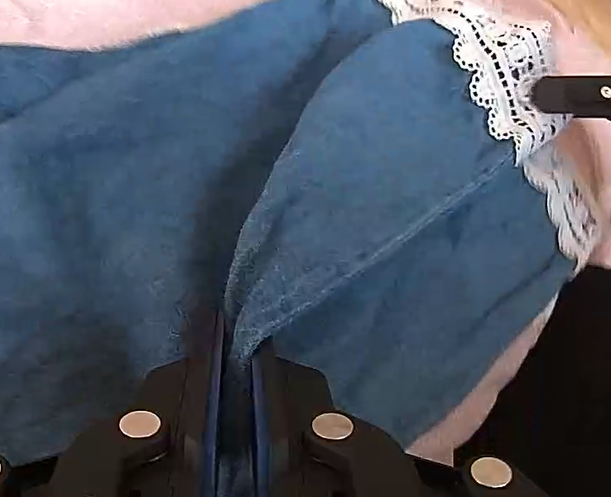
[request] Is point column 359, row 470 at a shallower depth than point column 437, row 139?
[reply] yes
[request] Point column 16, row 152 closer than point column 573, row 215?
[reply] yes
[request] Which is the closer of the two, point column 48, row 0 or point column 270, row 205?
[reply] Point column 270, row 205 is nearer the lens.
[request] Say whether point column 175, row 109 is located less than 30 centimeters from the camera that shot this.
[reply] yes
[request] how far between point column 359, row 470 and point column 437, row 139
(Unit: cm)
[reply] About 13.1 centimeters.
